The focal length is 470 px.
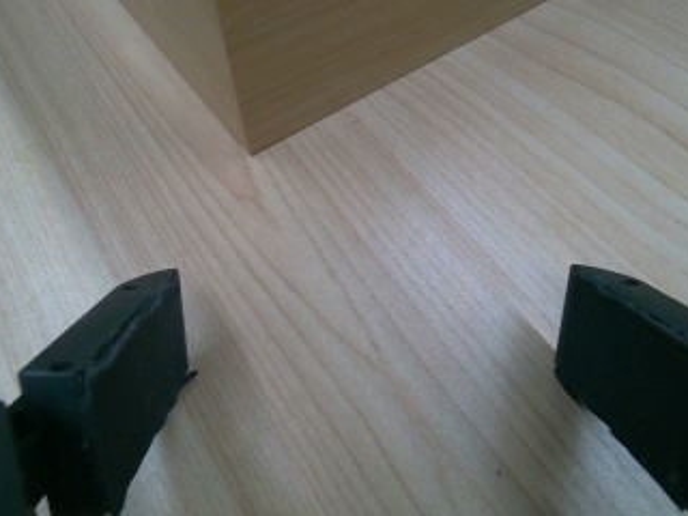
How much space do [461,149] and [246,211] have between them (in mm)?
61

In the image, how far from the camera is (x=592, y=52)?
151 mm

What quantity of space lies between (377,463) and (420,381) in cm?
1.9

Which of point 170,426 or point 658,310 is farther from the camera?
point 170,426

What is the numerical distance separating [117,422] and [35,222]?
0.266 feet

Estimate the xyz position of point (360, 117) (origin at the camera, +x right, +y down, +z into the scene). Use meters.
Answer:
(0.005, -0.041, 0.135)

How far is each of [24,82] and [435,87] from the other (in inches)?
4.98

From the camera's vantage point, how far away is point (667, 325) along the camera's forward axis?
0.06 meters

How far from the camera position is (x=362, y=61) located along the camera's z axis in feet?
0.41

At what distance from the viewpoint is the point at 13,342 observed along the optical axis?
0.10 meters

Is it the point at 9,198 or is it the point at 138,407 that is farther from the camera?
the point at 9,198

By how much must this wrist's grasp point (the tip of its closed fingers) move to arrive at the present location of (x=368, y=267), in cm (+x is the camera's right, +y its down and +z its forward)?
(0.0, -0.4, -0.1)

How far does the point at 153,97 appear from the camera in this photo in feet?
0.45

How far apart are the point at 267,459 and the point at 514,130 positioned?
10.8cm

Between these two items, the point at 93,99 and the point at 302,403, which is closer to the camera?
the point at 302,403

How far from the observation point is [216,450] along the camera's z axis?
0.301 feet

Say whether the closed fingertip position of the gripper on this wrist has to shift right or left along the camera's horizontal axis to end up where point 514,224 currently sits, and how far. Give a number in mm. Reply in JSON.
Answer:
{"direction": "right", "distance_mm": 37}

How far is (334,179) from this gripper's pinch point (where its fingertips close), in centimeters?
3.1

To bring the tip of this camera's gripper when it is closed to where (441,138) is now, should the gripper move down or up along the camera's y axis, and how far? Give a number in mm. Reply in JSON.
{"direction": "up", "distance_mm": 40}

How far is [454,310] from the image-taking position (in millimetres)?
107

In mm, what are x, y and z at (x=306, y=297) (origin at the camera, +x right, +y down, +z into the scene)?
(-9, 9, 108)

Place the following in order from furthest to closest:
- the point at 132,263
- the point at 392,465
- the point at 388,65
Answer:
the point at 388,65 → the point at 132,263 → the point at 392,465

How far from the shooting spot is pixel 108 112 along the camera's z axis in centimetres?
13.5

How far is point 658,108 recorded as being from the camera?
0.14 meters

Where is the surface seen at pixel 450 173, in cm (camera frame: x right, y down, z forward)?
(2.8, -2.3, 12.6)

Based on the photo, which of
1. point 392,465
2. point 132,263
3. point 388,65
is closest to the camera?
point 392,465

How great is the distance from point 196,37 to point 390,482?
0.350 feet
